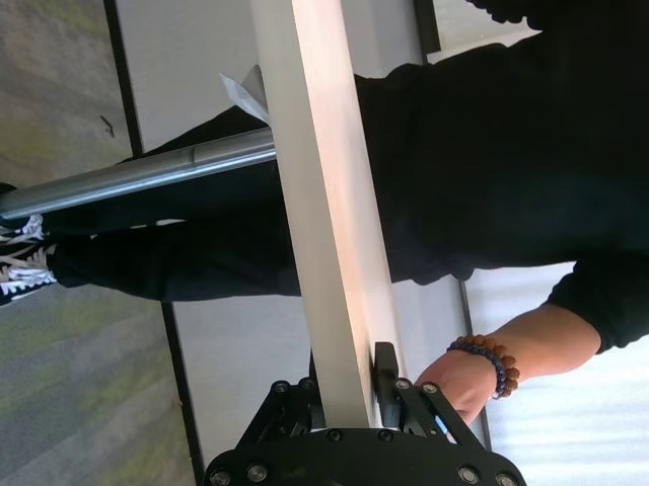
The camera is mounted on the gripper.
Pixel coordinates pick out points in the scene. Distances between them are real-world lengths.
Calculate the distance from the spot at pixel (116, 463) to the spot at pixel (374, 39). About 1.406 m.
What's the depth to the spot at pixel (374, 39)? About 1.178 m.
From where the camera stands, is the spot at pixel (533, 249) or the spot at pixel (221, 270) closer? The spot at pixel (533, 249).
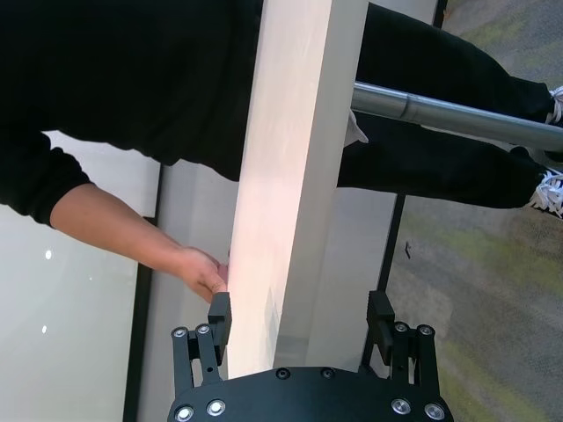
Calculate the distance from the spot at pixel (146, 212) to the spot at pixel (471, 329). About 1.148 m.
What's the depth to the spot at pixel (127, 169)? About 1.220 m.
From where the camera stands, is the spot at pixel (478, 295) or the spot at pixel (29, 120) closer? The spot at pixel (29, 120).
